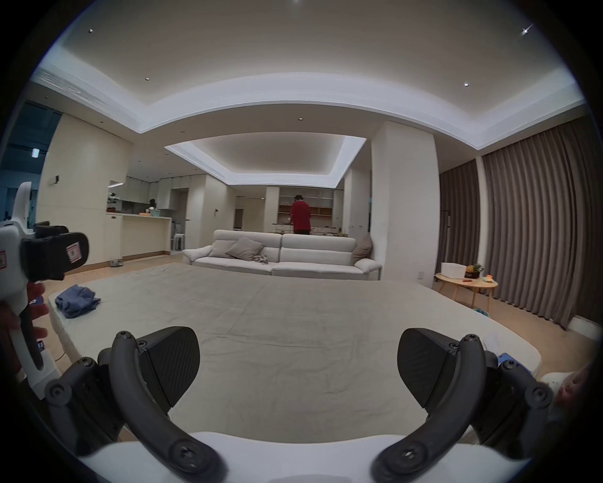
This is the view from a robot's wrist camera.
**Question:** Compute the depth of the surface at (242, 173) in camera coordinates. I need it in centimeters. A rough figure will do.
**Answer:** 553

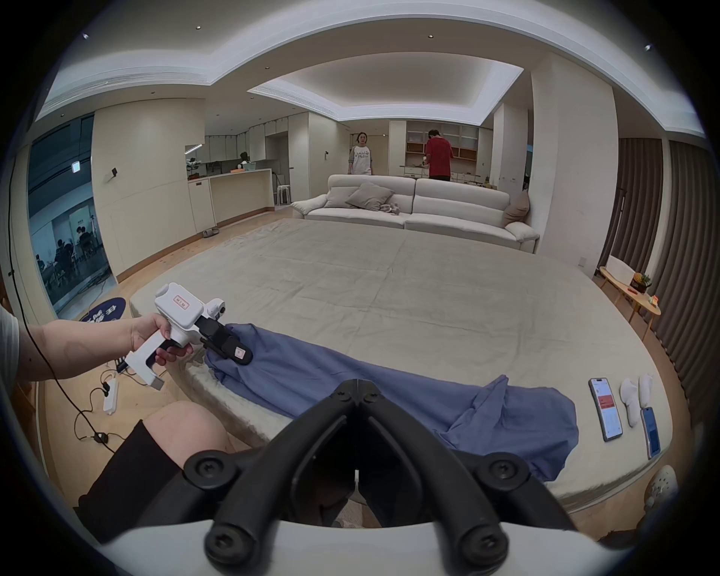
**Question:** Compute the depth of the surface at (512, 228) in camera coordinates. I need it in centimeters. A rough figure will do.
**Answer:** 173

